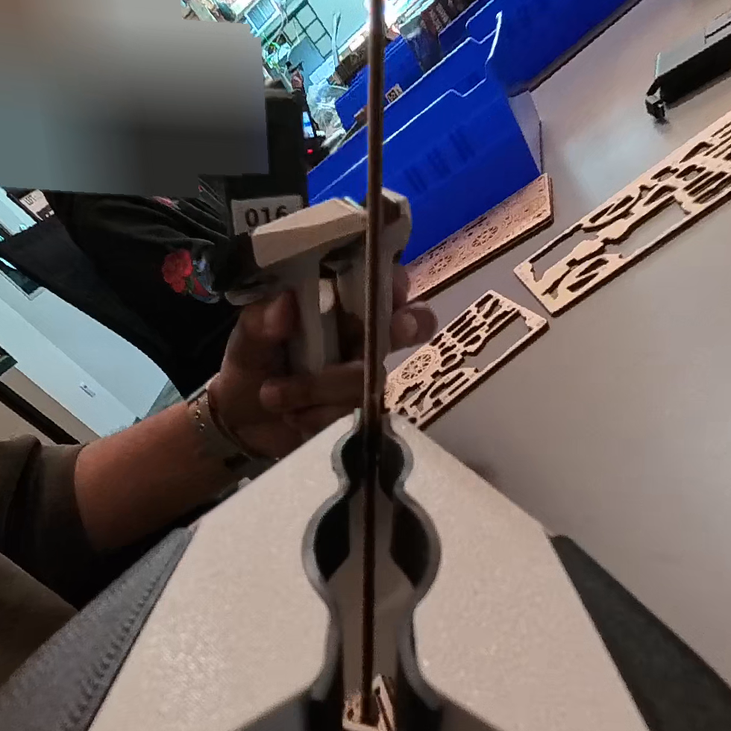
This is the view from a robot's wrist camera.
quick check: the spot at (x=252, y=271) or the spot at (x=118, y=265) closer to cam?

Looking at the spot at (x=252, y=271) and the spot at (x=118, y=265), the camera sits closer to the spot at (x=252, y=271).

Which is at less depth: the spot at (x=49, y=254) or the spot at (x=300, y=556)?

Between the spot at (x=49, y=254) and the spot at (x=300, y=556), the one more in the foreground is the spot at (x=300, y=556).

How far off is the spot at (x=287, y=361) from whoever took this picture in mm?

From the viewpoint of this photo, the spot at (x=287, y=361) is 308 mm away.

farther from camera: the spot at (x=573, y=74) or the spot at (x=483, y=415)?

Given the spot at (x=573, y=74) and the spot at (x=483, y=415), the farther one from the lens is the spot at (x=573, y=74).

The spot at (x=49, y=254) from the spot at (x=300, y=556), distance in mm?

The real-world distance between the spot at (x=49, y=254) and the spot at (x=300, y=556) is approximately 1403 mm.

